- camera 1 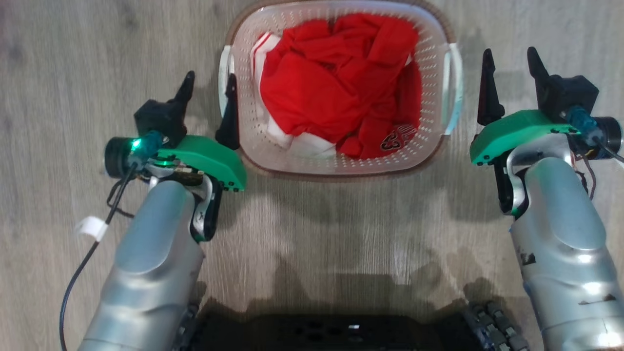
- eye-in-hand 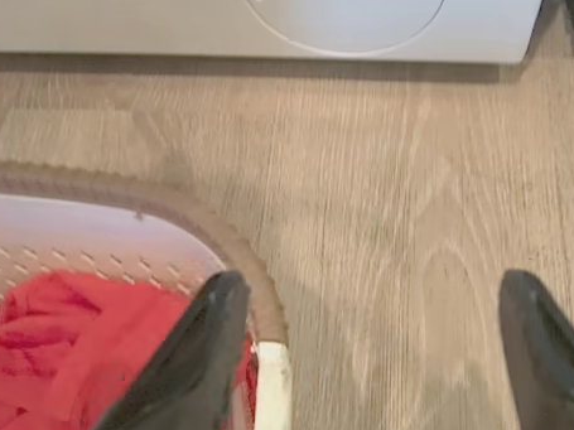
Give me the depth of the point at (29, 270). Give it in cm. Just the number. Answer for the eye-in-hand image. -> 28.8
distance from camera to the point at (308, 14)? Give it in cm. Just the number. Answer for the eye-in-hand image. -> 35.0
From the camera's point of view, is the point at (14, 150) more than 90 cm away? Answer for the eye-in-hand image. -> No
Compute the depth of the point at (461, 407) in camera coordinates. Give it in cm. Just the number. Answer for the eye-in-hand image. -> 32.3
